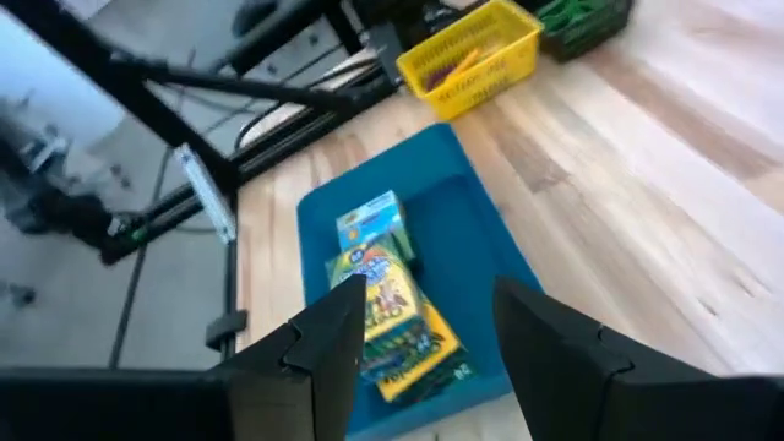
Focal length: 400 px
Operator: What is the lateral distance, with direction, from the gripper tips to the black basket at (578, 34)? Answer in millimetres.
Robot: 195 right
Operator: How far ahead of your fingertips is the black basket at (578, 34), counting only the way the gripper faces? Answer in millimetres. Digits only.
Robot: 386
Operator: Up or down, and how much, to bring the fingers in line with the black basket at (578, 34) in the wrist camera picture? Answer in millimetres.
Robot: 97 up
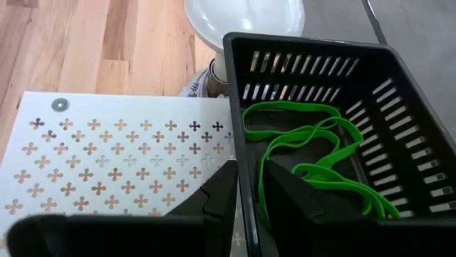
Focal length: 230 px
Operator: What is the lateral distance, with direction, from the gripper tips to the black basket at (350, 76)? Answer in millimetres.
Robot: 73 right
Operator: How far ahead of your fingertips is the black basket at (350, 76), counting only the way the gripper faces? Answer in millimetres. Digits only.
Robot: 64
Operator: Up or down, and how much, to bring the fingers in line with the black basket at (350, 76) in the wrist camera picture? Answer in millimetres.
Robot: 35 up
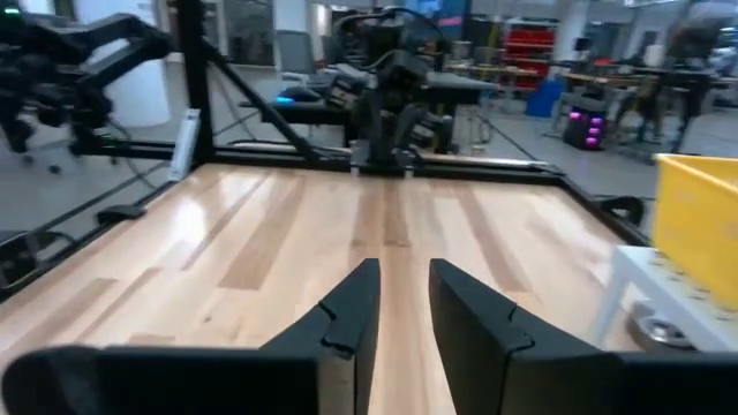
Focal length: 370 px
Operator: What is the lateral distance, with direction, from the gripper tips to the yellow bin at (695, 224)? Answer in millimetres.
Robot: 168 right
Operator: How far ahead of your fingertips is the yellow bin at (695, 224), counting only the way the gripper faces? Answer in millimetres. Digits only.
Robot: 92
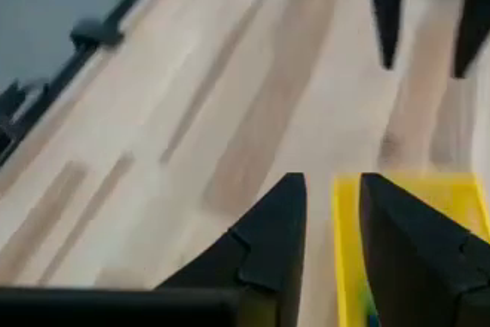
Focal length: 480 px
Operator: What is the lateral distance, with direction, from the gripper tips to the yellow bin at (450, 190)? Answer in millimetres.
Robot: 130 right
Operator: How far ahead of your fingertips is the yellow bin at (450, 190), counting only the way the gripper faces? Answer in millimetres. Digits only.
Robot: 268
